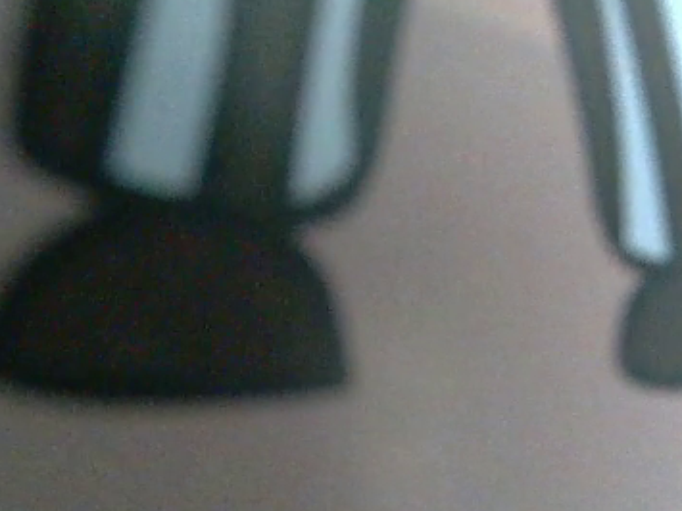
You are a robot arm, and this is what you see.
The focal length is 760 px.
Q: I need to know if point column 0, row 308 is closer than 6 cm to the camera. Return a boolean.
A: False
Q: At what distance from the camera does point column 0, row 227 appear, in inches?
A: 3.6 in.
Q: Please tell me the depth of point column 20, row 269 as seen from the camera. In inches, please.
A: 3.6 in.
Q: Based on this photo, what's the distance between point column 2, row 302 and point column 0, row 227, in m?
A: 0.009 m.
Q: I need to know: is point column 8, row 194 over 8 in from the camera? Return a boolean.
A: False
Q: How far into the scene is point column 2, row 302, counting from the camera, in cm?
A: 8.9 cm.
